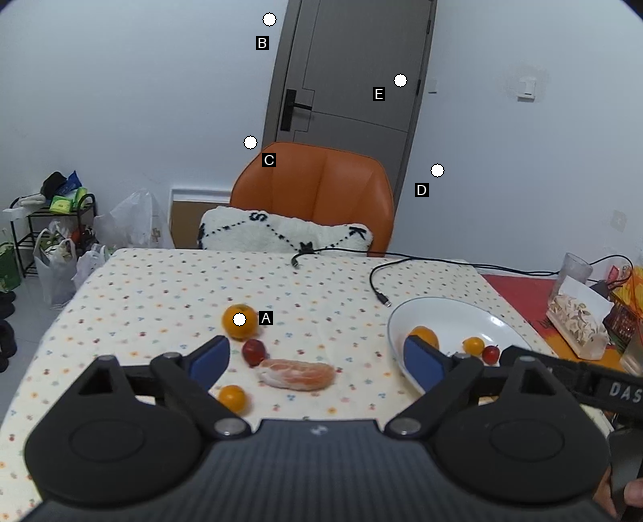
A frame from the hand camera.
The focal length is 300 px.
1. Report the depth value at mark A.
29.6 cm
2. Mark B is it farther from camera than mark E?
no
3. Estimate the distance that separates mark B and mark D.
122.3 cm
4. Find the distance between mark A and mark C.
142.3 cm
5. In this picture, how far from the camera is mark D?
143.2 cm
